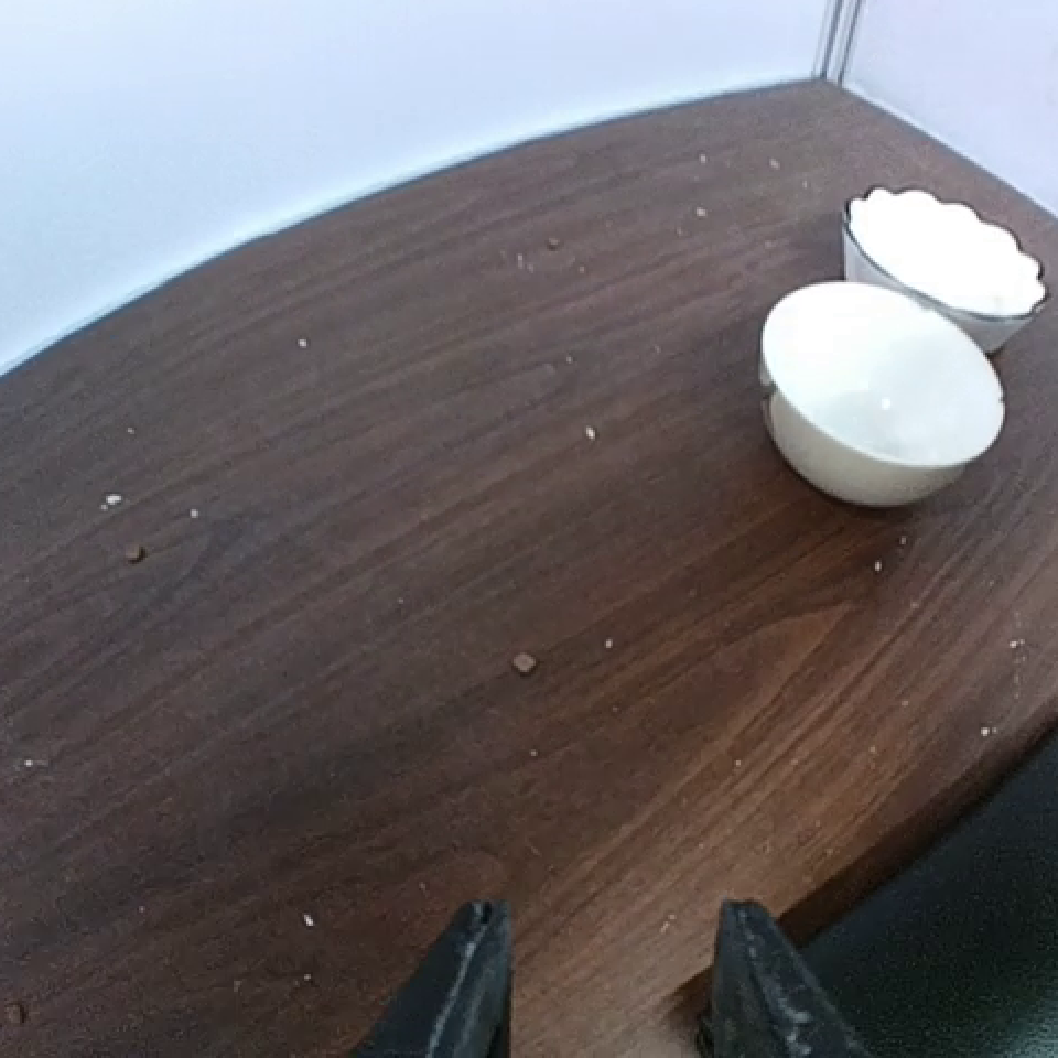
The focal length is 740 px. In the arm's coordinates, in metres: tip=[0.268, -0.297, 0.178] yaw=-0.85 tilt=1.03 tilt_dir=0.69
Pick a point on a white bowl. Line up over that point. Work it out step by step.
White bowl: pixel (882, 397)
Spot straight below the gripper: (586, 977)
Offset right in the picture ≈ 0.147 m
Offset up in the picture ≈ 0.263 m
Picture right, in the arm's axes = (cos(yaw), sin(yaw)) = (cos(-0.85), sin(-0.85)) = (0.660, -0.751)
Picture up, in the arm's axes = (-sin(yaw), cos(yaw)) = (0.751, 0.660)
Move = offset right * picture right + offset up * picture up = 0.147 * (0.660, -0.751) + 0.263 * (0.751, 0.660) = (0.295, 0.063) m
Target = tip + move = (0.268, -0.297) + (0.295, 0.063) = (0.563, -0.234) m
Length of the move = sqrt(0.295^2 + 0.063^2) = 0.302 m
Already lined up (within 0.02 m)? 0.302 >= 0.02, so no
